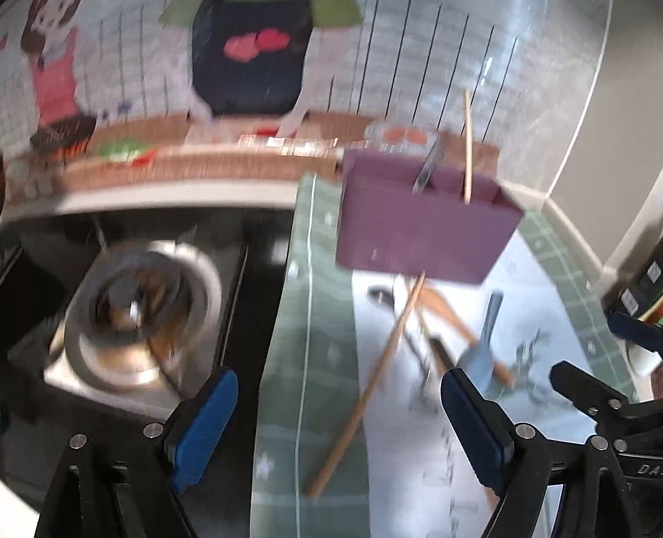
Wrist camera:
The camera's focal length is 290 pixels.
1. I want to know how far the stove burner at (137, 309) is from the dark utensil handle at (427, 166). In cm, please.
31.6 cm
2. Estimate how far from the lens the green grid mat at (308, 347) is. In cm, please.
22.1 cm
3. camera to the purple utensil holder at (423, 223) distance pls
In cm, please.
26.0 cm
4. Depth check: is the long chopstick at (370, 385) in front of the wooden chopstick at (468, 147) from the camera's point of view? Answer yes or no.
yes
